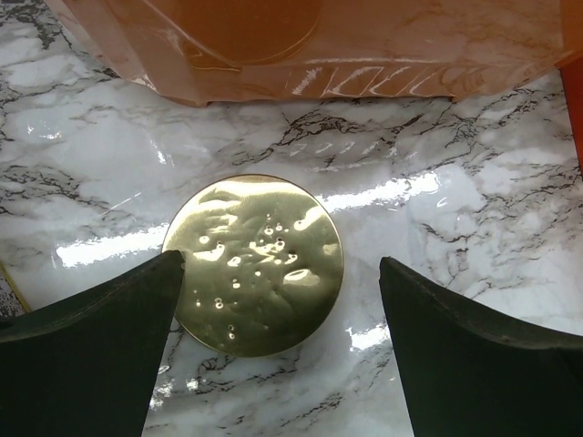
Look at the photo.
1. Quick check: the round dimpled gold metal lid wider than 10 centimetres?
No.
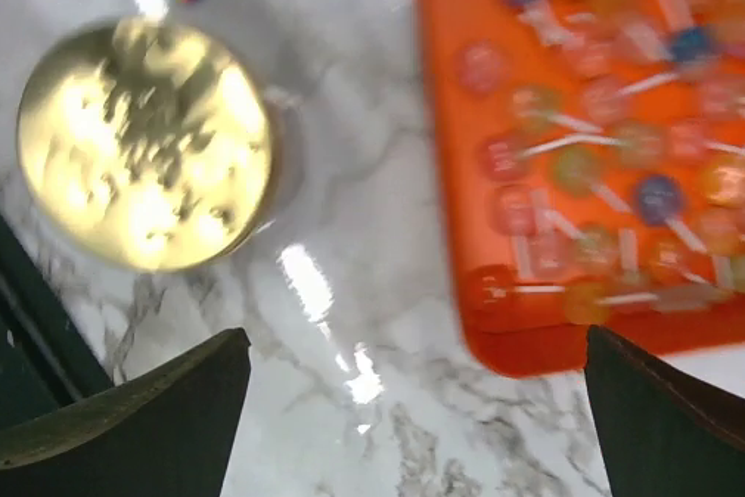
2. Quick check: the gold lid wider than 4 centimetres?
Yes.
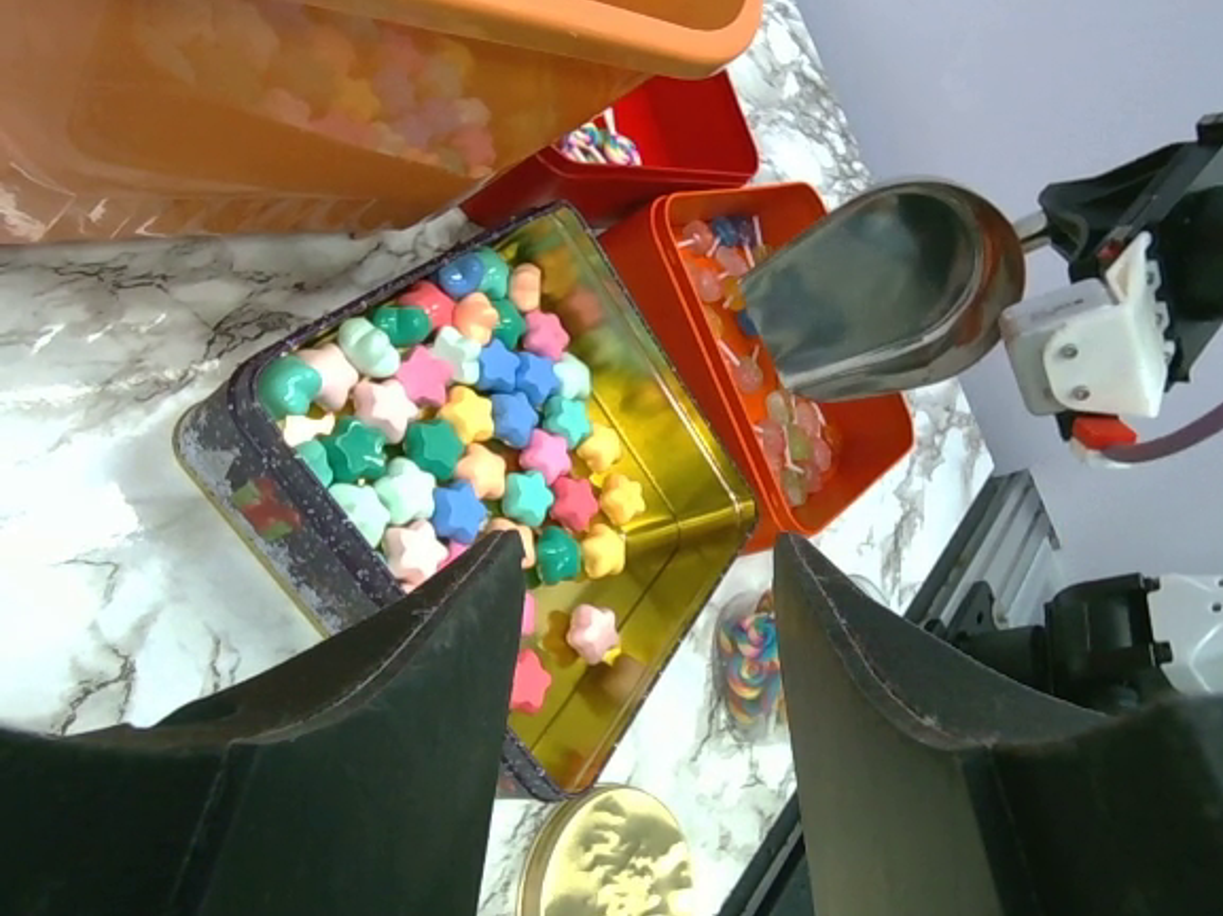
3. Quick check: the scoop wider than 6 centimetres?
Yes.
